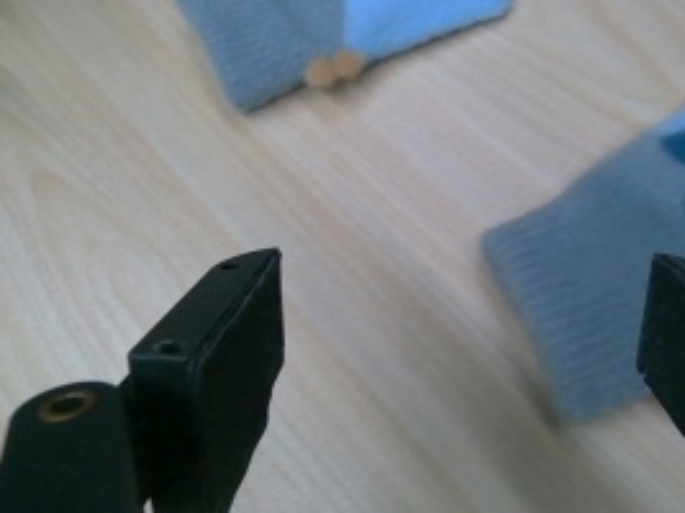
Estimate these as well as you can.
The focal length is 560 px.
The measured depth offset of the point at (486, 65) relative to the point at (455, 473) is 4 centimeters.
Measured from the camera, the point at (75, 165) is 21 centimeters away.
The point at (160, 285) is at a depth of 18 centimeters.
